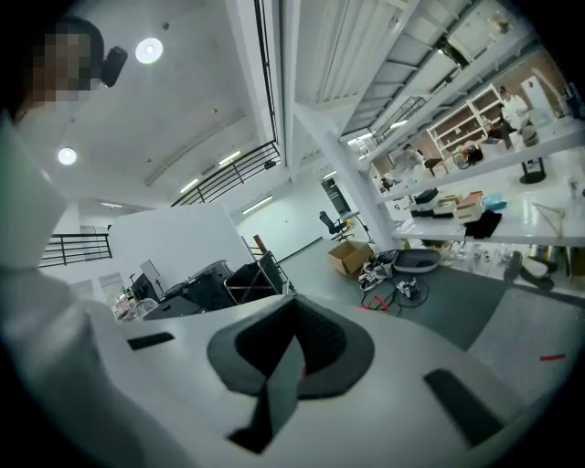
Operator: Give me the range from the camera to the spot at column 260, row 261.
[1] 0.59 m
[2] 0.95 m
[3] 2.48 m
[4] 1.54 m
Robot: [4] 1.54 m
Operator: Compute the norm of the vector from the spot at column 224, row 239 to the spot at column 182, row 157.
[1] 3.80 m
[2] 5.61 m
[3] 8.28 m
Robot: [2] 5.61 m
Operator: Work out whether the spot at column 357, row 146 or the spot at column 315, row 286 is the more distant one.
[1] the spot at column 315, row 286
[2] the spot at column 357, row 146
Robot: [1] the spot at column 315, row 286
